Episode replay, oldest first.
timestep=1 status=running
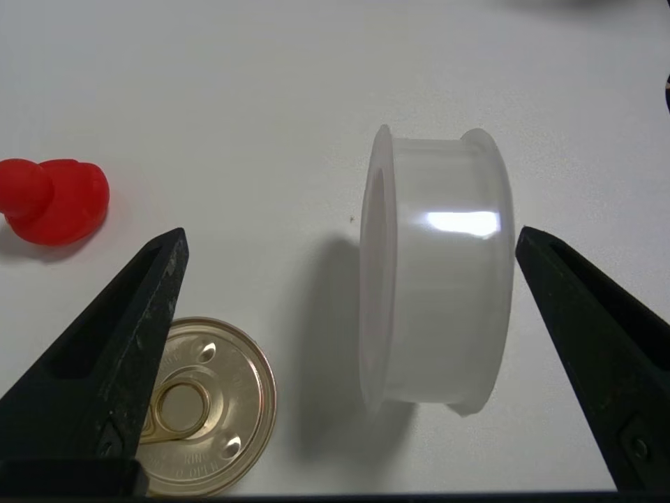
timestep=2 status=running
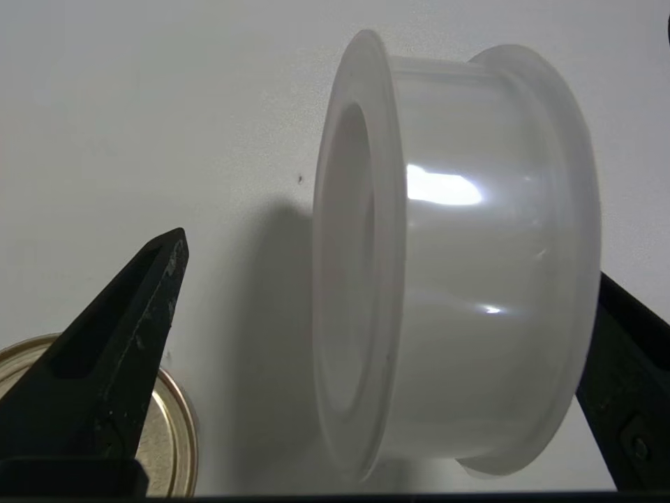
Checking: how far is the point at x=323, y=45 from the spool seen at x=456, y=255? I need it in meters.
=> Approx. 0.162m
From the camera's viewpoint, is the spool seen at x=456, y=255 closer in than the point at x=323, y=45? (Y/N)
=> Y
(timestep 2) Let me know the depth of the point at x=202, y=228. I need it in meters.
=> Approx. 0.168m
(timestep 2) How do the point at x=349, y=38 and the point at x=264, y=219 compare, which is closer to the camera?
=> The point at x=264, y=219
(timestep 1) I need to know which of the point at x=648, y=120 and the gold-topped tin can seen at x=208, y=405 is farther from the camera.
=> The point at x=648, y=120
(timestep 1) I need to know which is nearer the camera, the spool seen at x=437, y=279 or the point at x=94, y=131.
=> The spool seen at x=437, y=279
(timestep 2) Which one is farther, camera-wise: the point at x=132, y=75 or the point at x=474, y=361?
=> The point at x=132, y=75
